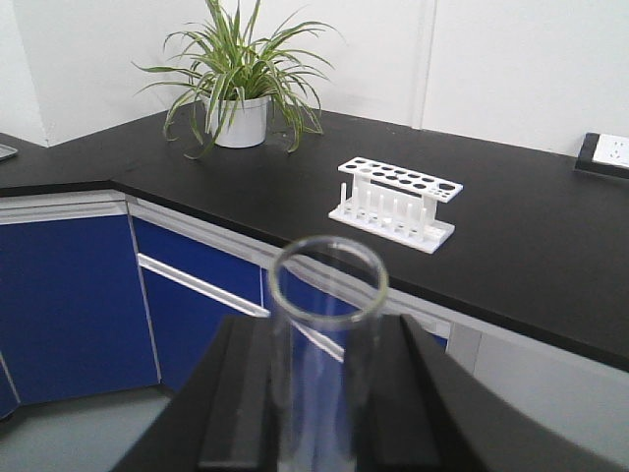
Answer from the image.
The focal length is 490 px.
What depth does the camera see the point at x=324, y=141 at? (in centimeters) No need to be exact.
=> 132
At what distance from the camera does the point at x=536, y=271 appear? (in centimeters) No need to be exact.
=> 78
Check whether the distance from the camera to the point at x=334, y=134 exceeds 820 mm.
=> Yes.
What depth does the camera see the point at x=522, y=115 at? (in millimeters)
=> 1260
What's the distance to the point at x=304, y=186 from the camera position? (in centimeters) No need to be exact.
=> 106
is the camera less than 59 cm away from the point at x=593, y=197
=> No.
